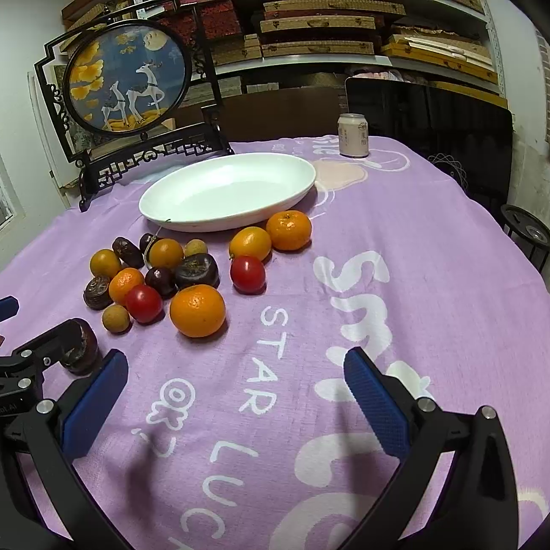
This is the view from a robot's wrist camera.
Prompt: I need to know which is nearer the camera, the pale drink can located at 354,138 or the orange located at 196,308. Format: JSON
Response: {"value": "orange"}

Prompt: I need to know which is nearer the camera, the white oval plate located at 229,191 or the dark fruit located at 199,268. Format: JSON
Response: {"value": "dark fruit"}

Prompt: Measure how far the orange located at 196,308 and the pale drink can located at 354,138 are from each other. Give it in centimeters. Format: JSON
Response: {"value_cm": 47.3}

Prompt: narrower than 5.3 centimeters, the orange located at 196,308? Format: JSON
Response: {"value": true}

